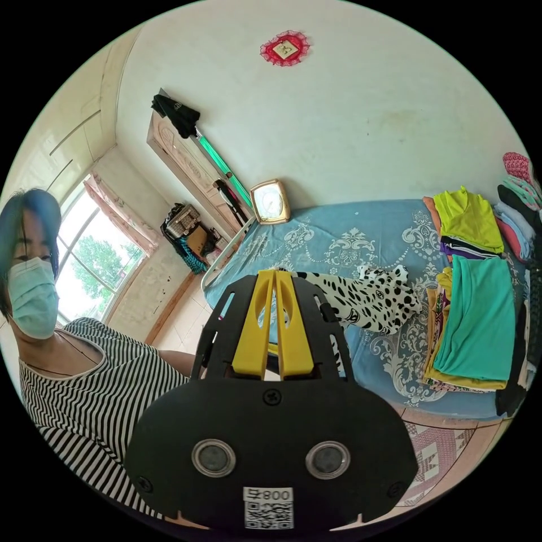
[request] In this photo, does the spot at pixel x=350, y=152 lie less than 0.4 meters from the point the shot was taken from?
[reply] no
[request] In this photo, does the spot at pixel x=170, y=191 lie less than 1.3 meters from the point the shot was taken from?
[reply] no
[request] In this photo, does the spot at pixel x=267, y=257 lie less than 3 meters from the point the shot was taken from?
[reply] yes
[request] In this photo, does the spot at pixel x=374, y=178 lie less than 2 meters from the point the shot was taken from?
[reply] yes
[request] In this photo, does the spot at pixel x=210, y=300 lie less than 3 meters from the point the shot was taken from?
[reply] yes
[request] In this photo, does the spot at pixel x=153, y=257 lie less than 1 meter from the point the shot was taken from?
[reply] no
